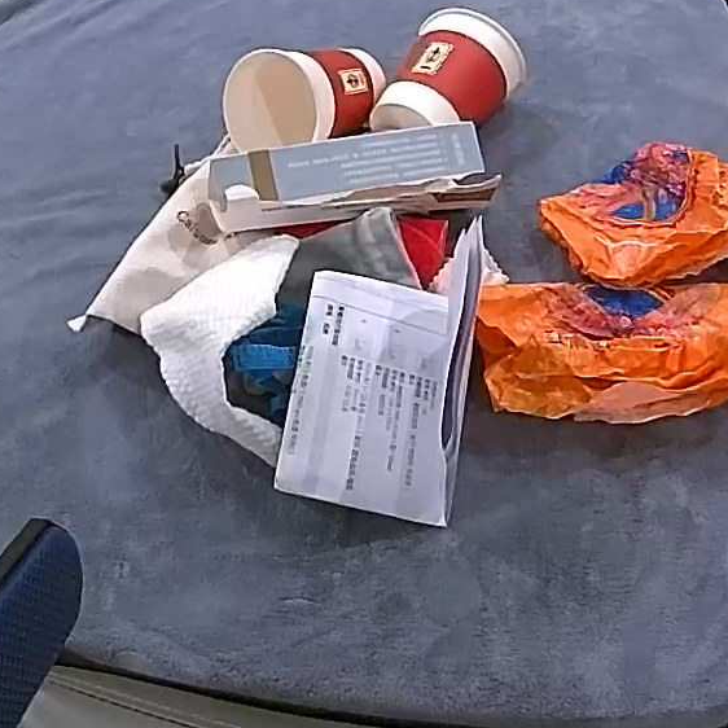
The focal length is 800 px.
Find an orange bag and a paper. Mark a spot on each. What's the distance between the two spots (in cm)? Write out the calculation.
Orange bag: pixel (565, 351), depth ≈ 33.8 cm
Paper: pixel (378, 399), depth ≈ 33.9 cm
Gap across the image ≈ 8.3 cm
Depth gap = 33.9 - 33.8 = 0.1 cm
Distance = sqrt(gap across the image^2 + depth gap^2) = sqrt(8.3^2 + 0.1^2) = 8.3 cm
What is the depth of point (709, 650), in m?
0.28
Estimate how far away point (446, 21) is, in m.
0.47
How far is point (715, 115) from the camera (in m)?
0.48
